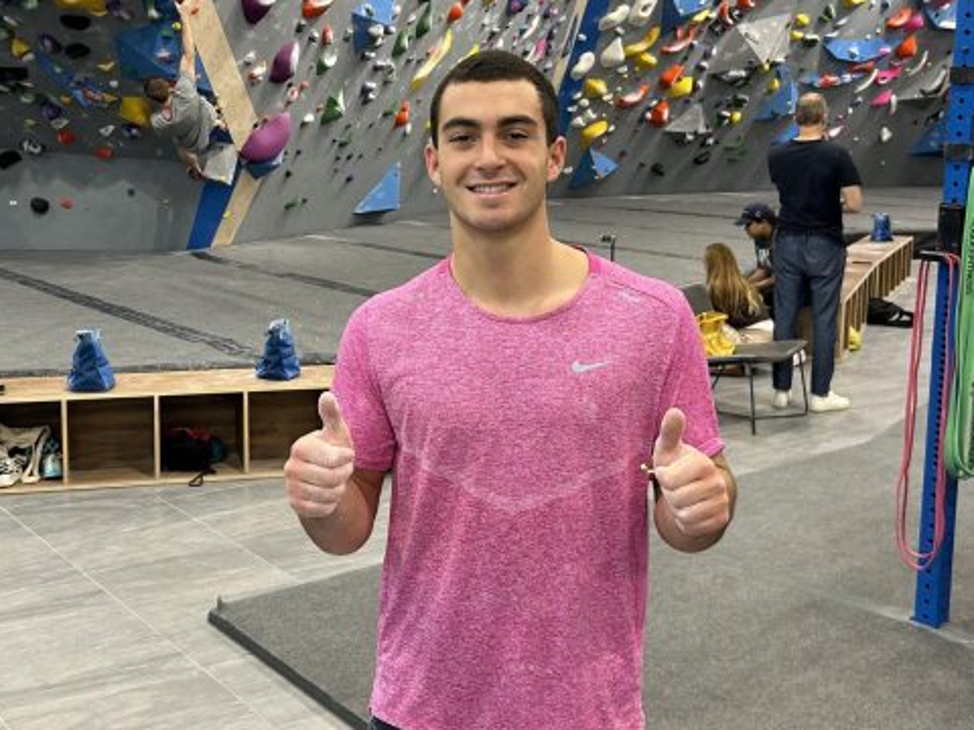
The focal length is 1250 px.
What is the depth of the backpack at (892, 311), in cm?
909.4
